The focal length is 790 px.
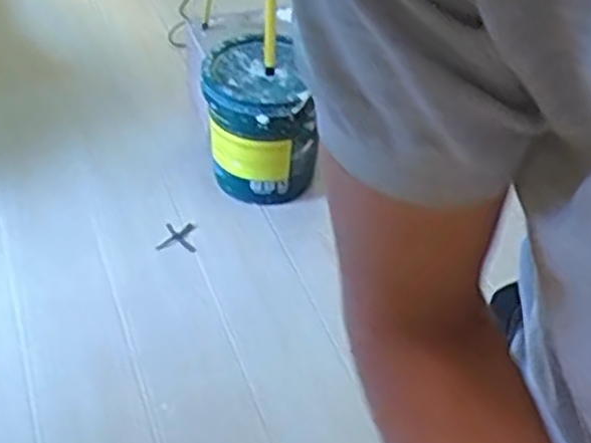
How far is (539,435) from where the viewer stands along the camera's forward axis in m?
0.354

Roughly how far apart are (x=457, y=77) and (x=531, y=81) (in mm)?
23

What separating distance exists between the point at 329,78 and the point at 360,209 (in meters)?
0.079

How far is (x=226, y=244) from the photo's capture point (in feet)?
5.562

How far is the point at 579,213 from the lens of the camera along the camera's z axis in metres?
0.264

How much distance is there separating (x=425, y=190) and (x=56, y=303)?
1.389 m

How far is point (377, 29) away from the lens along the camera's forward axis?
0.241 metres

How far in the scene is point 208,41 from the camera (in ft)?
6.062

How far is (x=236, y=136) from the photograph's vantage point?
5.608ft

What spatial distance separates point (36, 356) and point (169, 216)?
410mm

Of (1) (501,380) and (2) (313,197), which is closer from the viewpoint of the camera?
(1) (501,380)

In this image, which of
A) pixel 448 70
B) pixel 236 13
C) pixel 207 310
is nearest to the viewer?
pixel 448 70

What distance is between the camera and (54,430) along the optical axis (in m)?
1.441

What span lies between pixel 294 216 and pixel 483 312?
1374 mm

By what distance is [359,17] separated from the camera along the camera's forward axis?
0.241 metres

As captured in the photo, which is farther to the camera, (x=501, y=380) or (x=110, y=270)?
(x=110, y=270)

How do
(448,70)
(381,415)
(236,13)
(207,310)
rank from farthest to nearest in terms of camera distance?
1. (236,13)
2. (207,310)
3. (381,415)
4. (448,70)

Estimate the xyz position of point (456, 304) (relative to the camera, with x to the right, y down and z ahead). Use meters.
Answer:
(0.072, 0.037, 0.355)

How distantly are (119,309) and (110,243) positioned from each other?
0.445 ft

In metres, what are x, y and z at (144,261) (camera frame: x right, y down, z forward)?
(-0.317, 0.084, 1.680)

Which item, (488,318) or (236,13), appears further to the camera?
(236,13)

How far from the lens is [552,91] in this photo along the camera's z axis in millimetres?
246

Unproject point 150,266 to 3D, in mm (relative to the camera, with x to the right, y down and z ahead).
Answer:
(-306, 95, 1685)
